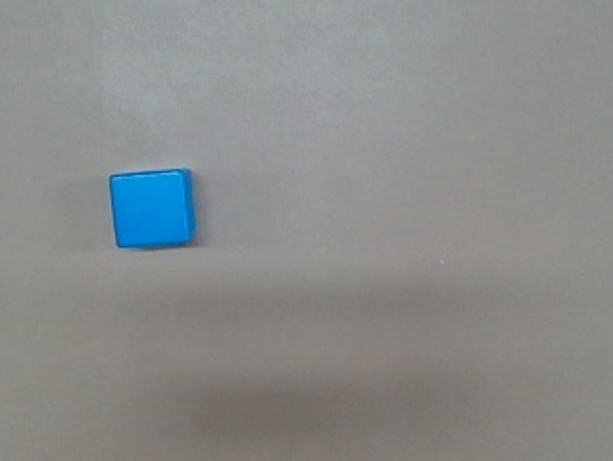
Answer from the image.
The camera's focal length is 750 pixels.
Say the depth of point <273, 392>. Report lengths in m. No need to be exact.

About 0.56 meters.

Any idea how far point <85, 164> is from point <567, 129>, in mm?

About 350 millimeters.

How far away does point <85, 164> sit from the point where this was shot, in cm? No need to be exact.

About 54 centimeters.

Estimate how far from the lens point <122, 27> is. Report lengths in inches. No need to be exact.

About 21 inches.

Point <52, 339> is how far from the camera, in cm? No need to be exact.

About 55 centimeters.

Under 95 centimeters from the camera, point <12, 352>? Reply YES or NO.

YES.

